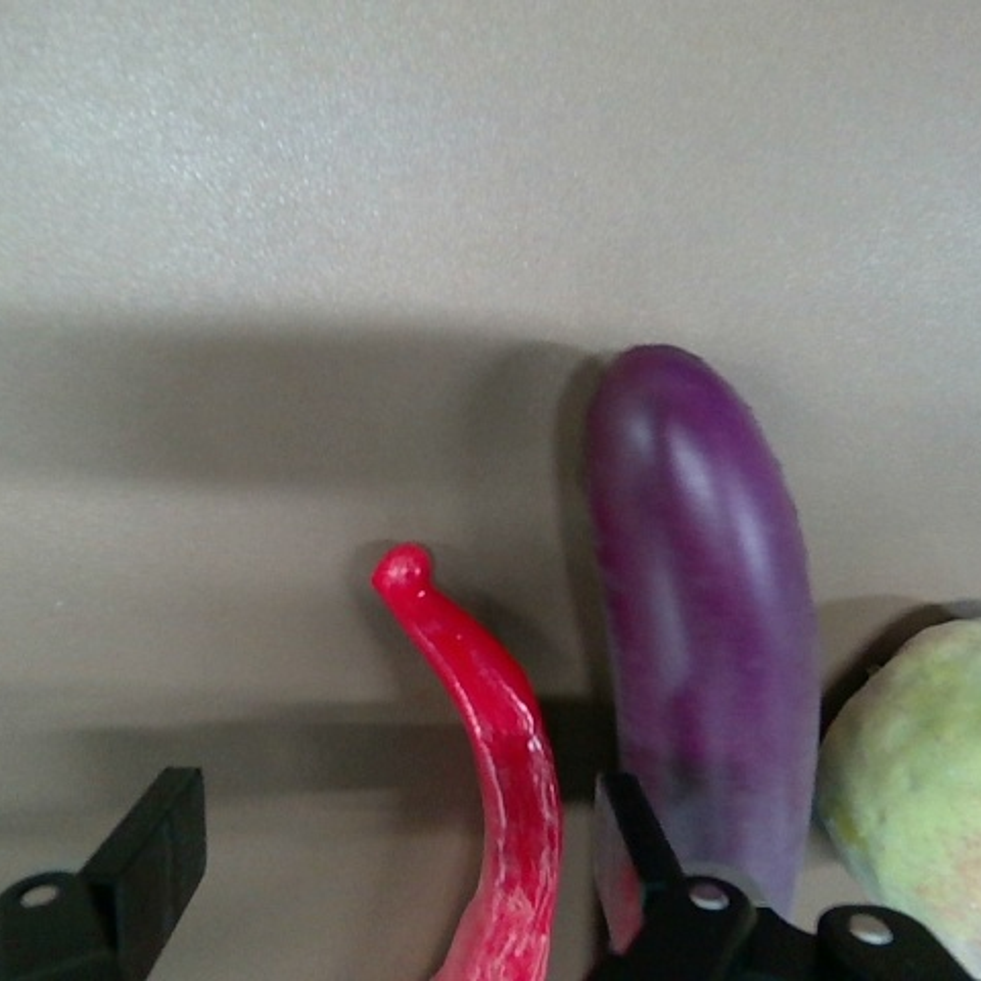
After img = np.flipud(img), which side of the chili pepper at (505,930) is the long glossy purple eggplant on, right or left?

right

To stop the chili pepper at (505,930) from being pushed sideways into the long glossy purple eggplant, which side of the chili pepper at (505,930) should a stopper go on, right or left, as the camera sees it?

right

